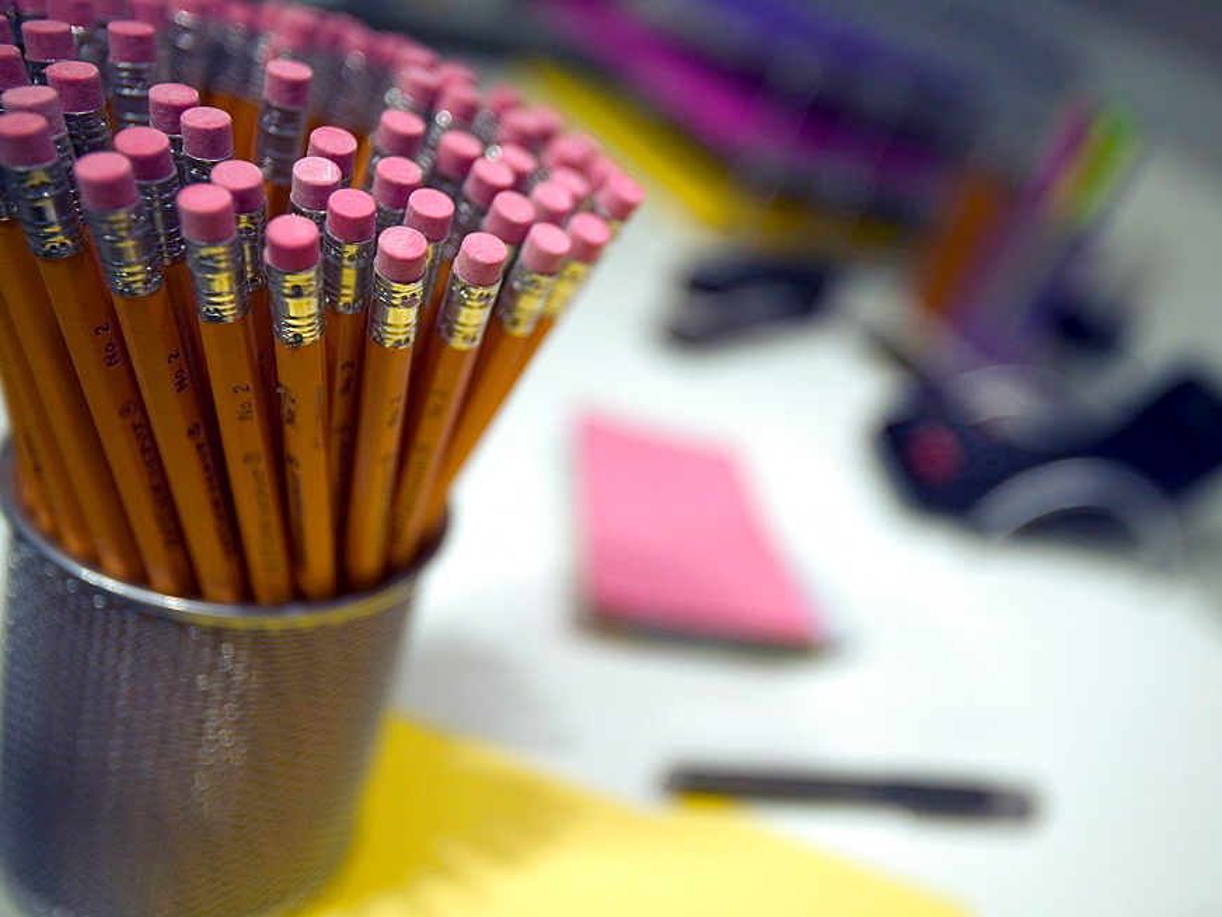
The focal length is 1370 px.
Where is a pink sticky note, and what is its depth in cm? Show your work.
Position in the image: (680, 541)
Endpoints: (582, 446), (812, 645)
Size in pixels = √((812 − 582)² + (645 − 446)²) = 304 px
True size ≈ 10.5 cm
Depth = focal length × true size ÷ size in pixels = 1370 × 10.5 ÷ 304 = 47.3 cm
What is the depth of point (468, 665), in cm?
41.0
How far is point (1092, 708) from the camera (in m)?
0.47
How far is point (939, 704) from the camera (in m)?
0.45
